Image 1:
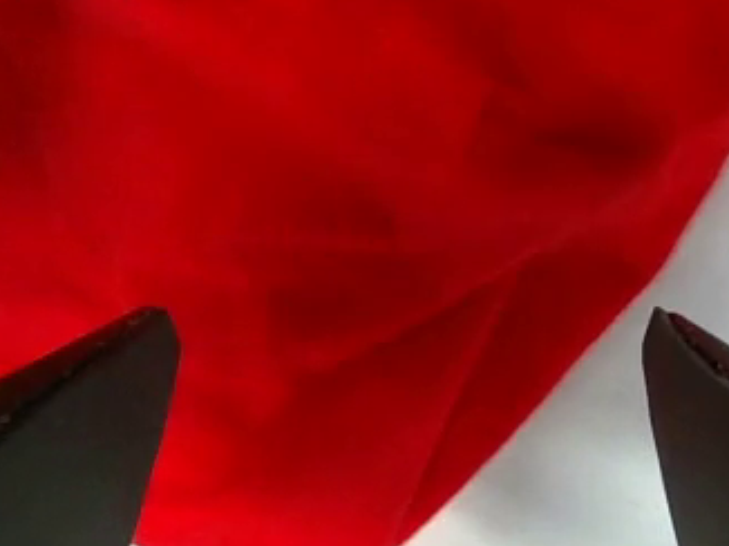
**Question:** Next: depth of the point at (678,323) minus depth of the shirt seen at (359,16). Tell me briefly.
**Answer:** Looks like -4 centimeters.

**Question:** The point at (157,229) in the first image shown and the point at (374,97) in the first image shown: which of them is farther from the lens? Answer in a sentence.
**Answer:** The farther one is the point at (157,229) in the first image shown.

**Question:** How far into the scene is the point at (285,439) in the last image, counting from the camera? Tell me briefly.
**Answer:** About 23 centimeters.

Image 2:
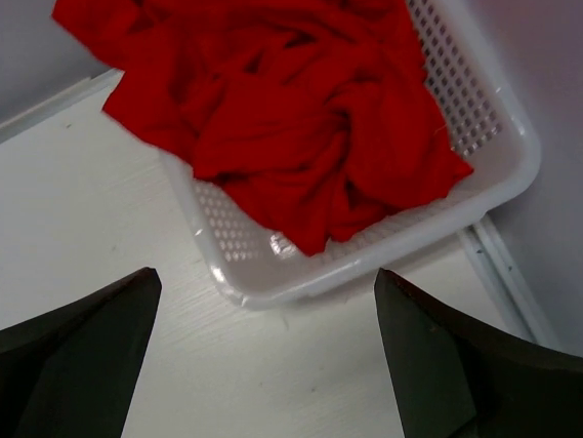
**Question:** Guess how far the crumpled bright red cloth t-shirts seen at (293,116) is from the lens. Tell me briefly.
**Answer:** Estimated at 28 centimeters.

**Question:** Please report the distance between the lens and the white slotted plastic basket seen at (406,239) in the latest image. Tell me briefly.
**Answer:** 29 centimeters.

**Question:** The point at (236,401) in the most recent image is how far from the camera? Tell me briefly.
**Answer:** About 39 centimeters from the camera.

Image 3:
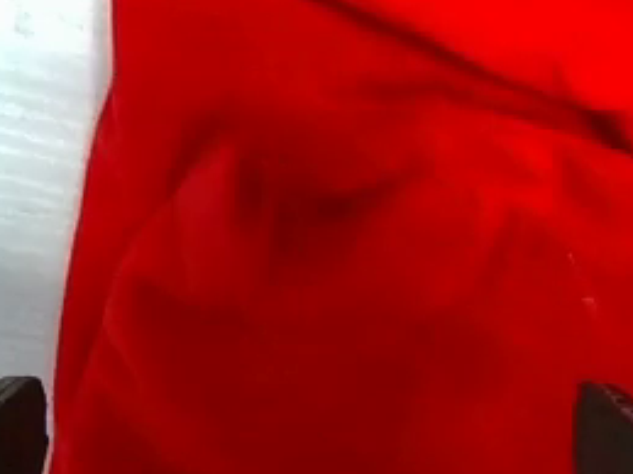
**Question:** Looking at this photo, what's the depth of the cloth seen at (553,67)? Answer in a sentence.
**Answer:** It's roughly 19 centimeters from the lens.

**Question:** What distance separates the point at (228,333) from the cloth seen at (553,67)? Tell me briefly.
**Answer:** Estimated: 8 centimeters.

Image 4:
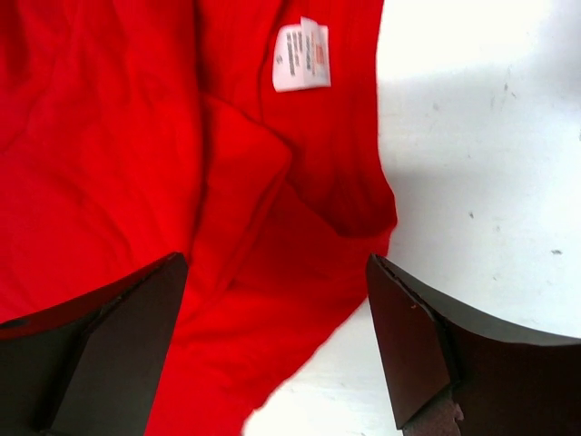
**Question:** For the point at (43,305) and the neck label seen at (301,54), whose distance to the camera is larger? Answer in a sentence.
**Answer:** The point at (43,305) is farther.

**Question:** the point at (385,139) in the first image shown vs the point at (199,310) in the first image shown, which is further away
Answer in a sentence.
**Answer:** The point at (199,310) in the first image shown is the more distant one.

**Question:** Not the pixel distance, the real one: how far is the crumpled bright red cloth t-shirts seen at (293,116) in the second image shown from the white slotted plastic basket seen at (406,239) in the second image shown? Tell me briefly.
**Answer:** Somewhere around 12 centimeters.

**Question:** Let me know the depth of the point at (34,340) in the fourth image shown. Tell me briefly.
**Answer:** Roughly 6 centimeters.

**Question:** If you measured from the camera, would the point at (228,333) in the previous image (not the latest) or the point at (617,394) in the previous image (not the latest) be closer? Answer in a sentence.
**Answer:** The point at (617,394) in the previous image (not the latest) is in front.

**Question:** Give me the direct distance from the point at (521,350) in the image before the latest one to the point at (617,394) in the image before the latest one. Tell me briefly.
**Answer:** Best guess: 7 centimeters.

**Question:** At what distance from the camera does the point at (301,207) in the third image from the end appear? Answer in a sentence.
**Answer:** I'd estimate 30 centimeters.

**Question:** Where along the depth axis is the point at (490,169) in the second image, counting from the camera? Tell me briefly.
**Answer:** About 32 centimeters.

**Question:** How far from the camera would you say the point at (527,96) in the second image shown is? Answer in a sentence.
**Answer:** I'd estimate 30 centimeters.

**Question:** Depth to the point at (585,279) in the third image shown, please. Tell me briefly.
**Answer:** Approximately 20 centimeters.

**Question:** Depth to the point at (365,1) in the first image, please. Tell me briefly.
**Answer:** Approximately 17 centimeters.

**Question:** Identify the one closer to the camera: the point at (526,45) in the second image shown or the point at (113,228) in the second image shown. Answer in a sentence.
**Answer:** I'd say the point at (526,45) in the second image shown.

